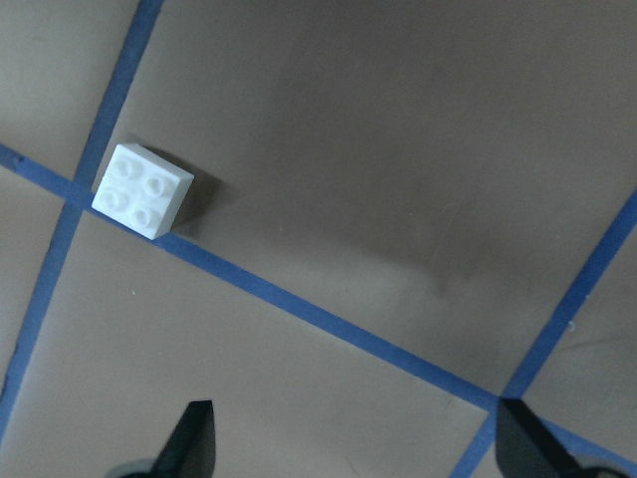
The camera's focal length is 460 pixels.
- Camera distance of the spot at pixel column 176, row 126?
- 8.3 inches
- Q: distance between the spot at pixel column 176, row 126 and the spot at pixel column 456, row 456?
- 8.4 inches
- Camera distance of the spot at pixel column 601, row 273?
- 8.3 inches
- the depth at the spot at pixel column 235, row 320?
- 9.0 inches
